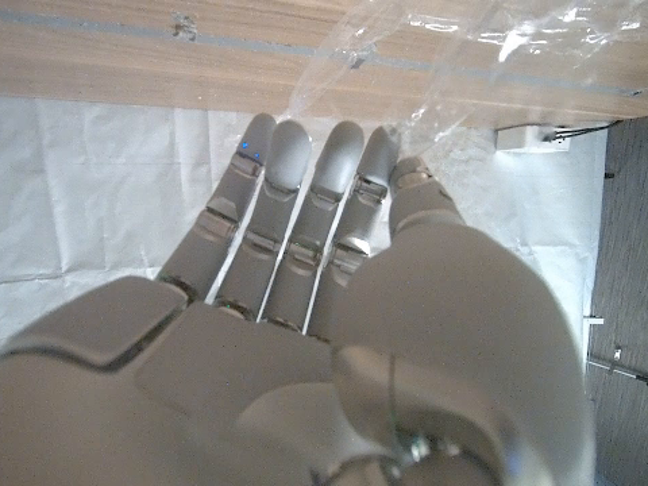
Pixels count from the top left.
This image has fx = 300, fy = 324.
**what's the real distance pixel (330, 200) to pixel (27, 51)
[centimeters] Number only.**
36.5

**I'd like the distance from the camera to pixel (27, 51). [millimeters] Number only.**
275

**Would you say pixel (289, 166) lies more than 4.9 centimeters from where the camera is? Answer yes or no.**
Yes

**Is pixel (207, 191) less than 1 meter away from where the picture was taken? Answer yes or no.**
Yes

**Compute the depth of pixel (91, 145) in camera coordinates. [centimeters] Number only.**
45.0

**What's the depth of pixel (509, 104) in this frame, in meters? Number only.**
0.526

